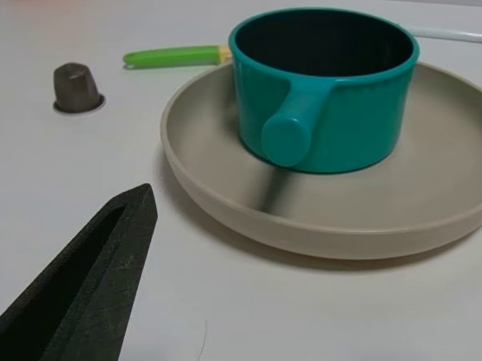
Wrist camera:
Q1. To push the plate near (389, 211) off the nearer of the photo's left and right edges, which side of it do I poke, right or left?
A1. Left

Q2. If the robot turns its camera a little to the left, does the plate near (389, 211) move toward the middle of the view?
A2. No

